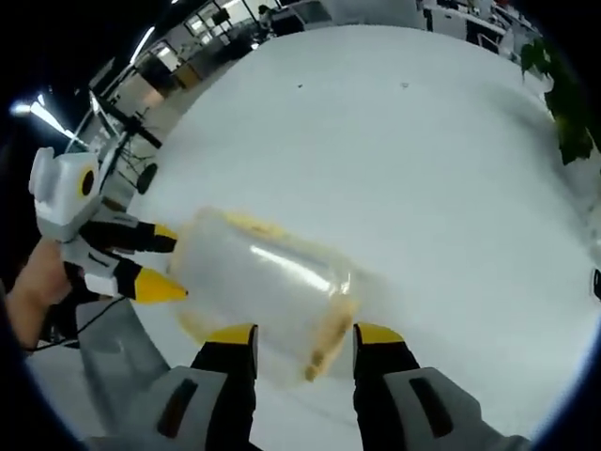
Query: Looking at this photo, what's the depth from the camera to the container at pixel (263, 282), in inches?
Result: about 8.6 in
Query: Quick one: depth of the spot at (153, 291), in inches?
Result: about 4.9 in
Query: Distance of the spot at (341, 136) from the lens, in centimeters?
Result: about 25.0 cm
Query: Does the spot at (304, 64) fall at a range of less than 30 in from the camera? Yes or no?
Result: yes
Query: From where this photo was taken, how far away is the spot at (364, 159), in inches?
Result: about 8.9 in
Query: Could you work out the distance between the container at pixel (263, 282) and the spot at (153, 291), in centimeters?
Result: about 12.3 cm
